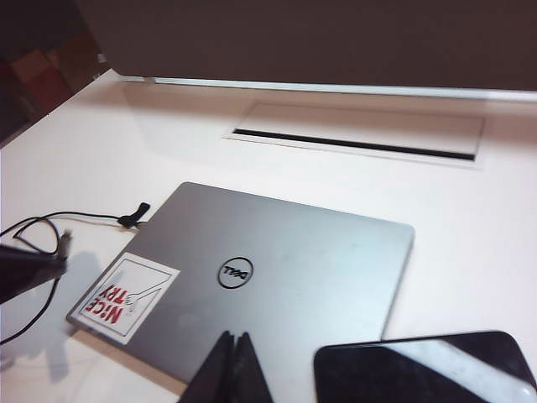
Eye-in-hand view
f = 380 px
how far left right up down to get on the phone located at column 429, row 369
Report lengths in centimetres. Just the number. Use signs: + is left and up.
[-13.0, -19.2]
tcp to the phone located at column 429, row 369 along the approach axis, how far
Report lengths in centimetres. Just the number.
13.0
